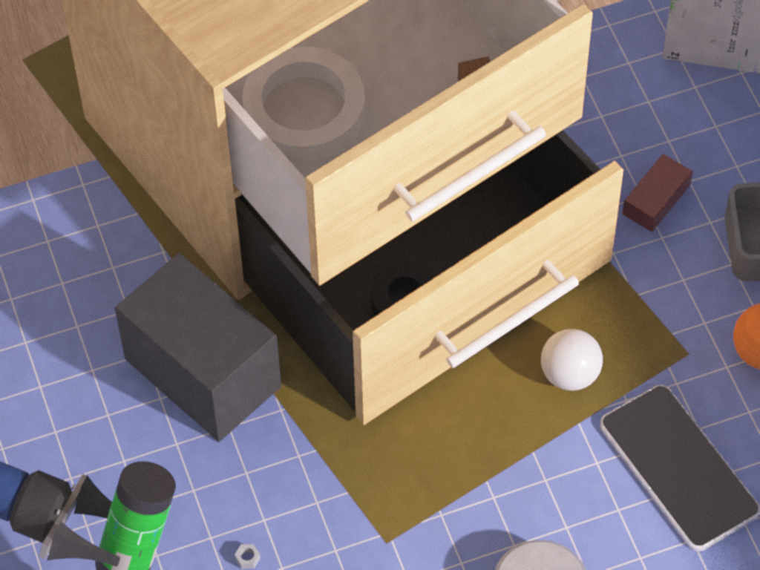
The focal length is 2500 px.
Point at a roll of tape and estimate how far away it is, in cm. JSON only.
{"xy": [315, 68], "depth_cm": 228.1}
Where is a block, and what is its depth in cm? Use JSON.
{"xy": [657, 192], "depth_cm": 241.2}
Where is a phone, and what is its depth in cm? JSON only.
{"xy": [680, 467], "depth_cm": 227.8}
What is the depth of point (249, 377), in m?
2.263
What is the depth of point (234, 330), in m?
2.253
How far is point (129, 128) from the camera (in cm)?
237.5
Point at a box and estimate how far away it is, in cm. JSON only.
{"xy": [199, 346], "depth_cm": 224.5}
